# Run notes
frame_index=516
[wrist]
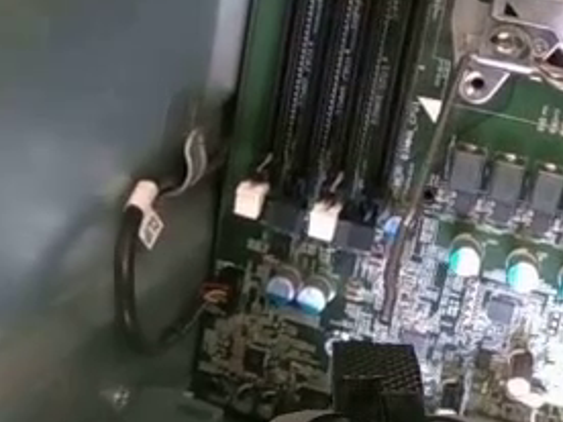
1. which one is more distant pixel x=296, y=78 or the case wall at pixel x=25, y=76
pixel x=296, y=78
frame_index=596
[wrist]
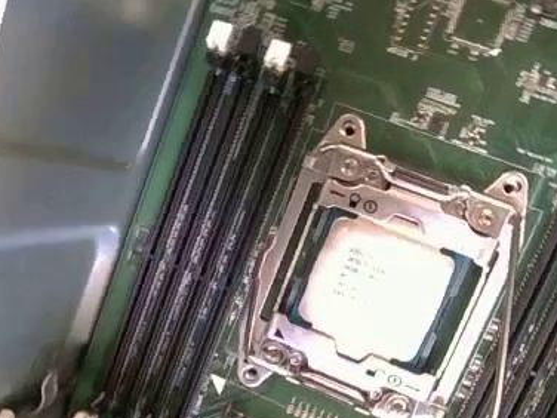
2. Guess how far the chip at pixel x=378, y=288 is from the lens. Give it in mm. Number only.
198
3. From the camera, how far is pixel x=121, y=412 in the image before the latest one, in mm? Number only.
198
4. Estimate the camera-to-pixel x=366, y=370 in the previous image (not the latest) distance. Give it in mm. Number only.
153
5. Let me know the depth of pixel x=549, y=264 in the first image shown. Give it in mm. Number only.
209
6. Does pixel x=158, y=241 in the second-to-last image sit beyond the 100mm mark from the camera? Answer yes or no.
Yes.
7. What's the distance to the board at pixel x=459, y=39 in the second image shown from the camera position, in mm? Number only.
203
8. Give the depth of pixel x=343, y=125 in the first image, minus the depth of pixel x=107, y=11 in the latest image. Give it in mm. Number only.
61
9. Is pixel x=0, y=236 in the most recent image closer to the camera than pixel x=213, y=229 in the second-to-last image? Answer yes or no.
Yes.
